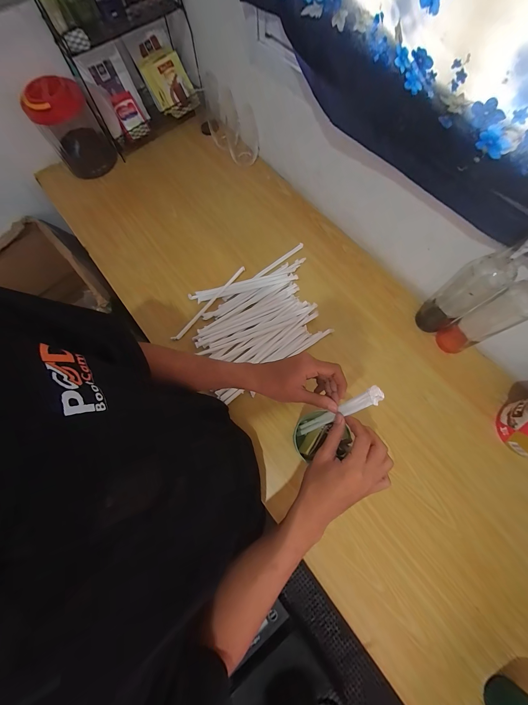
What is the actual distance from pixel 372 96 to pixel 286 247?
1.000 feet

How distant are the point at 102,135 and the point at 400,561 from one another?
123.0 cm

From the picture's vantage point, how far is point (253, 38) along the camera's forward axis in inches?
21.93

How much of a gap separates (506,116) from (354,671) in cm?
80.6

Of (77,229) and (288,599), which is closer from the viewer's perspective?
(288,599)

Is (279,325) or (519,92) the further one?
(279,325)

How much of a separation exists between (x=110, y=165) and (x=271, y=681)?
120.3cm

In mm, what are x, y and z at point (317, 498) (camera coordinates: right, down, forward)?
(67, 183, 330)

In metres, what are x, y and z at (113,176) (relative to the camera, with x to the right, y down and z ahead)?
(-0.452, -0.526, 0.791)

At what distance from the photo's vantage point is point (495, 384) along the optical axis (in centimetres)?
54.7

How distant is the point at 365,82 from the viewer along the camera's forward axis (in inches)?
16.79

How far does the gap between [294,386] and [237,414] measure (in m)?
0.20

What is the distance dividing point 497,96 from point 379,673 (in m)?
0.82

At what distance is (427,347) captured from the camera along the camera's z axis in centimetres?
58.8

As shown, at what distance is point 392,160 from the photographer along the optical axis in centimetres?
45.7

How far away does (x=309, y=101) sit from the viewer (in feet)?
1.82

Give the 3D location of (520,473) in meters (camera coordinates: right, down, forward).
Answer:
(0.474, 0.223, 0.488)

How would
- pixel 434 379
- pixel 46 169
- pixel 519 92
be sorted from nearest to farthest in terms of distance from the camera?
pixel 519 92 < pixel 434 379 < pixel 46 169

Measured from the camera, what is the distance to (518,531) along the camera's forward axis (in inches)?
18.22

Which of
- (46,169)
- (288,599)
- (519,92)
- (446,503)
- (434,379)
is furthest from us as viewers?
(46,169)

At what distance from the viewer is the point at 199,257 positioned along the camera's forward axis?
0.68m

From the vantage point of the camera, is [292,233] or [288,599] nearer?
[288,599]

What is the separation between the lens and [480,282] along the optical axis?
443 millimetres
